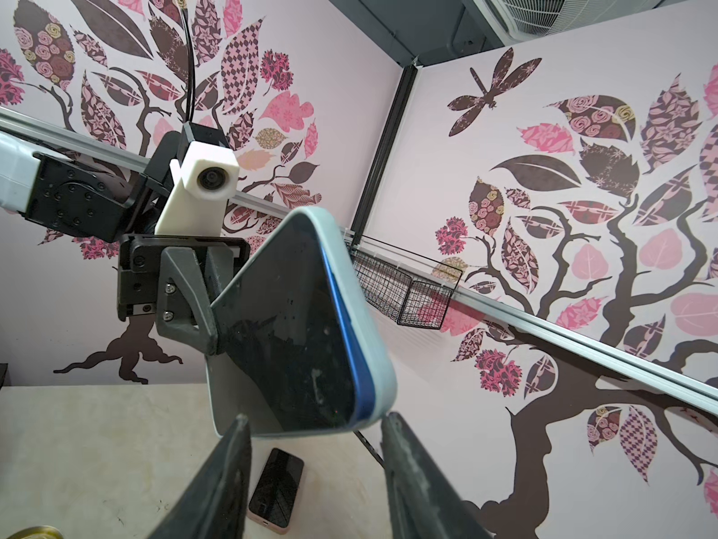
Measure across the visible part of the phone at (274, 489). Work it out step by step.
Physical size ≈ 7.1 cm
Edge pixels: (257, 482), (295, 498)
Size in the image = √((295 − 257)² + (498 − 482)²) = 41 px
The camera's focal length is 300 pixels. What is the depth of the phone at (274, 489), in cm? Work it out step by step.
Distance = focal length × physical size ÷ size in the image = 300 × 7.1 ÷ 41 = 52.0 cm
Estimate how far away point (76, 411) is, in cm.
55.3
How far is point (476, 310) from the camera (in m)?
0.65
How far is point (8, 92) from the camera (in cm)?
50.4
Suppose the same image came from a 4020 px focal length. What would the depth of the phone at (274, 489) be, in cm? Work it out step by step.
Distance = focal length × physical size ÷ size in the image = 4020 × 7.1 ÷ 41 = 696.1 cm
